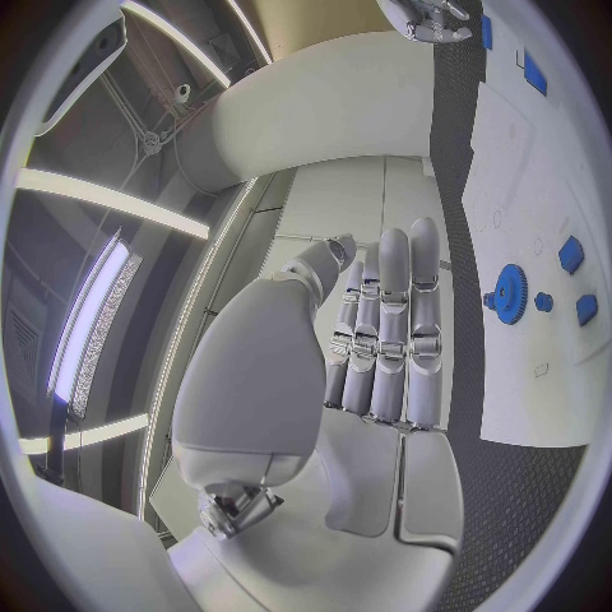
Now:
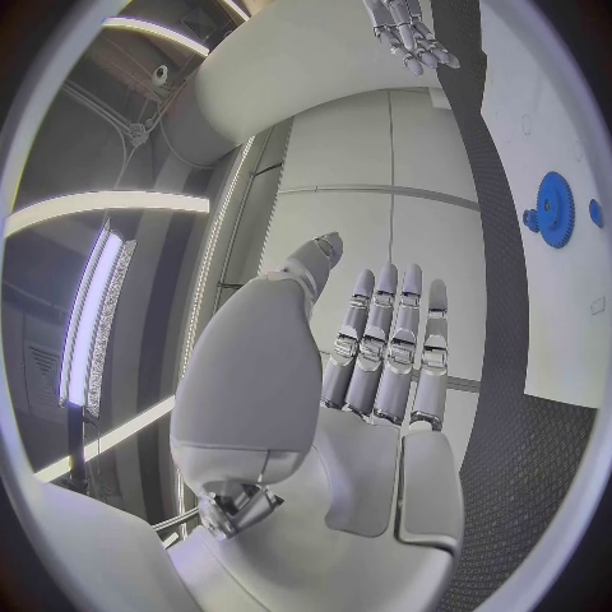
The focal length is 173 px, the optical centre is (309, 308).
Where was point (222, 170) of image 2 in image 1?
[224, 200]
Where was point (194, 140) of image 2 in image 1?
[203, 165]
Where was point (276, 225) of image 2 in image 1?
[269, 266]
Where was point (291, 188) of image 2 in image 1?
[288, 233]
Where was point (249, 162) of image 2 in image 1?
[250, 199]
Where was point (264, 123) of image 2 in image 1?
[270, 166]
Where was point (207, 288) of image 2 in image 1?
[193, 312]
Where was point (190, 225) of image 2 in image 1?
[185, 248]
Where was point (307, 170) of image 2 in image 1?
[304, 219]
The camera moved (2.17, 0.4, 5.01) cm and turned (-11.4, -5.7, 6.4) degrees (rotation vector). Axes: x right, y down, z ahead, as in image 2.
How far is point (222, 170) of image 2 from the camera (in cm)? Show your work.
In image 1: (224, 200)
Lens distortion: too large to triangulate
Depth ≈ 156.6 cm
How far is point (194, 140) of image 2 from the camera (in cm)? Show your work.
In image 1: (203, 165)
Lens distortion: too large to triangulate
Depth ≈ 123.9 cm
